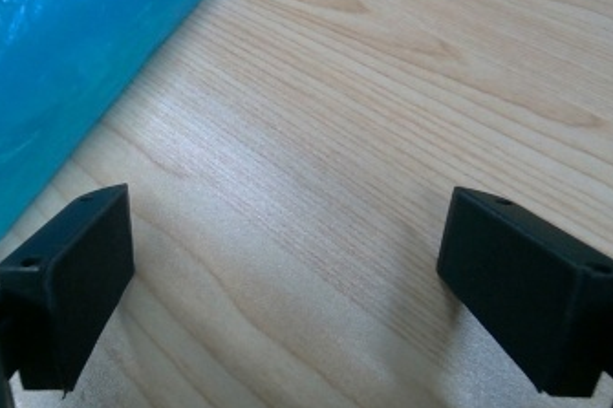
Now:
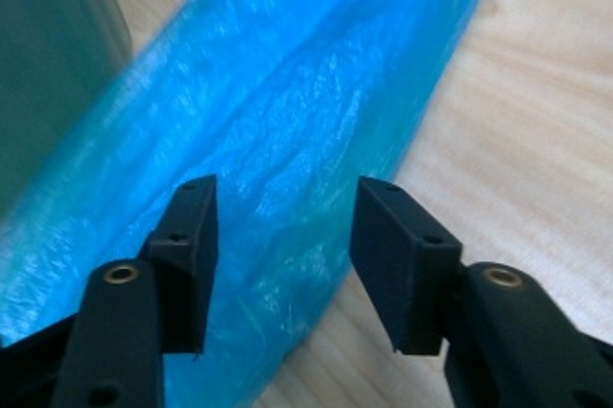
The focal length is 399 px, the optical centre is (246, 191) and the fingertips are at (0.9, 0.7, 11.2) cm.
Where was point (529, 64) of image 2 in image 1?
[275, 1]
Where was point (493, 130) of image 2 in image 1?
[232, 51]
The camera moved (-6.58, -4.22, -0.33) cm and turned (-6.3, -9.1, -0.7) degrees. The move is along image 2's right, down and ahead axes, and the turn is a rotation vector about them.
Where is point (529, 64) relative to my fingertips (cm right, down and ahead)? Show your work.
In image 1: (275, 1)
Lens distortion: small
Without the rotation = (275, 1) rotated by (6.3, 9.1, 0.7) degrees = (347, -61)
Shift in x = 347 − 529 = -182 px
Pixels from centre = 347 − 246 = 101 px
Depth = (focal length × move right − pixels from centre × move ahead) ÷ shift = (399 × (-6.58) − 101 × (-0.33)) ÷ (-182) = (-2625.42 − (-33.33)) ÷ (-182) = -2592.09 ÷ (-182) = 14.2 cm
Right of the camera ≈ 10.2 cm
Down from the camera ≈ -4.6 cm
Offset = (right, down, depth) − fingertips = (10.2, -4.6, 14.2) − (0.9, 0.7, 11.2) = (9.3, -5.3, 3.0) cm
Is that point where the fingertips would close? no
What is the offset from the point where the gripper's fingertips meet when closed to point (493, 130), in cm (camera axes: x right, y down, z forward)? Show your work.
In image 1: (232, 51)
Lens distortion: small
Without the rotation = (232, 51) rotated by (6.3, 9.1, 0.7) degrees = (299, -2)
Shift in x = 299 − 493 = -194 px
Pixels from centre = 299 − 246 = 53 px
Depth = (focal length × move right − pixels from centre × move ahead) ÷ shift = (399 × (-6.58) − 53 × (-0.33)) ÷ (-194) = (-2625.42 − (-17.49)) ÷ (-194) = -2607.93 ÷ (-194) = 13.4 cm
Right of the camera = (x − centre x) × depth ÷ focal length = (493 − 246) × 13.4 ÷ 399 = 8.3 cm
Down from the camera = (y − centre y) × depth ÷ focal length = (130 − 191) × 13.4 ÷ 399 = -2.0 cm
Offset = (right, down, depth) − fingertips = (8.3, -2.0, 13.4) − (0.9, 0.7, 11.2) = (7.4, -2.7, 2.2) cm
Is that point where the fingertips would close? no
